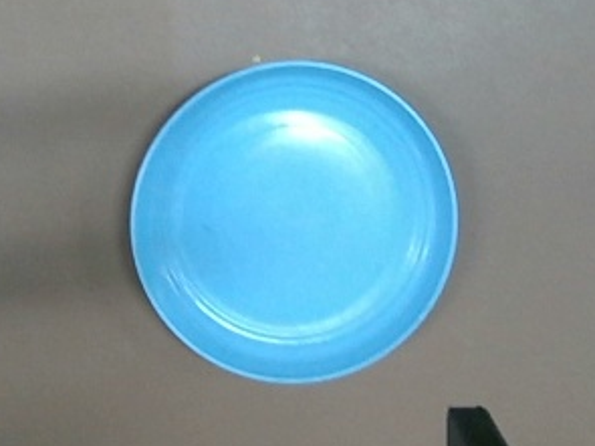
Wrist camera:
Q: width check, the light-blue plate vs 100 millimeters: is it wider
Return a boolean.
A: True
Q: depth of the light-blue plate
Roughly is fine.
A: 481 millimeters
